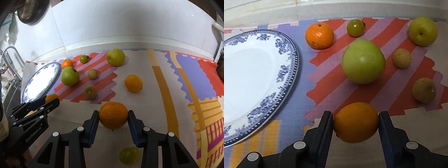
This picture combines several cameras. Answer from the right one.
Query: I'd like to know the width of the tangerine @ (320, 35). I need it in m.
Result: Approximately 0.043 m
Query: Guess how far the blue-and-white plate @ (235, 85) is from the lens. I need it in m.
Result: Approximately 0.176 m
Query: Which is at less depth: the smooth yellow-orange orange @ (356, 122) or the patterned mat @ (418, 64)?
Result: The smooth yellow-orange orange
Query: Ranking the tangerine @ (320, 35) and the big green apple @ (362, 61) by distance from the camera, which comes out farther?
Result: The tangerine
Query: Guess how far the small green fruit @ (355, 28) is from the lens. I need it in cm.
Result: Approximately 24.4 cm
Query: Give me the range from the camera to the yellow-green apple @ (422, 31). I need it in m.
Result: Approximately 0.223 m
